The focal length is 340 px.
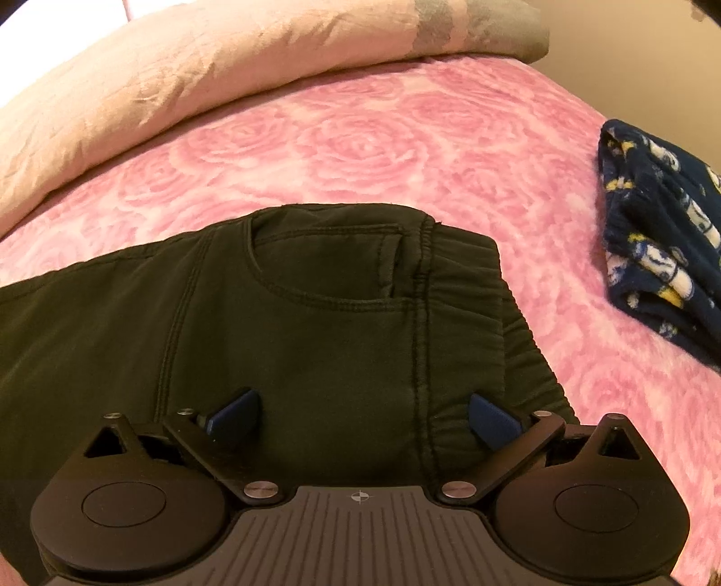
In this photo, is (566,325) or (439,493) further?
(566,325)

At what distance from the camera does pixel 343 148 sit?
0.875ft

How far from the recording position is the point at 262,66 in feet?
0.94

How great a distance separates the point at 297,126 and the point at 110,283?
22.8 centimetres

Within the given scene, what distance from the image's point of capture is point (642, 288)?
6.58 inches

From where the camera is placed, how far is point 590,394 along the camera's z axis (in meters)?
0.16

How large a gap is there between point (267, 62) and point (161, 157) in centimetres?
15.5

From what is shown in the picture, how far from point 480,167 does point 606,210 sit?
0.11 m

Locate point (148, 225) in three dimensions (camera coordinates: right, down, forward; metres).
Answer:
(-0.168, -0.068, 0.223)

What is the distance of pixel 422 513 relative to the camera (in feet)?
0.17

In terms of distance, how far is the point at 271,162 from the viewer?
0.846 feet

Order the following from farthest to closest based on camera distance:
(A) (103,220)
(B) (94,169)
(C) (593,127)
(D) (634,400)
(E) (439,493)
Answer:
(C) (593,127) → (B) (94,169) → (A) (103,220) → (D) (634,400) → (E) (439,493)

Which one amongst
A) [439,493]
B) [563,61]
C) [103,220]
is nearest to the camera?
[439,493]

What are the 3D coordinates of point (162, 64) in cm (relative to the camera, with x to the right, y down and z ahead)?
(-21.2, -26.4, 23.9)

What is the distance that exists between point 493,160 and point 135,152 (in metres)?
0.37

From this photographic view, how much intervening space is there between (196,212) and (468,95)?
0.34 m

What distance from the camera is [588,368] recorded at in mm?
166

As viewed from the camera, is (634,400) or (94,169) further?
(94,169)

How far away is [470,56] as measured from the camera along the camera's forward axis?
0.40 metres

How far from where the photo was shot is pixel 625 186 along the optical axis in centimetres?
17.9

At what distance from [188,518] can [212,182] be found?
26.4 centimetres

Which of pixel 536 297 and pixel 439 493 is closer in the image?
pixel 439 493

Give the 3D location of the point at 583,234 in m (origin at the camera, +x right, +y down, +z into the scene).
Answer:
(0.177, -0.062, 0.222)
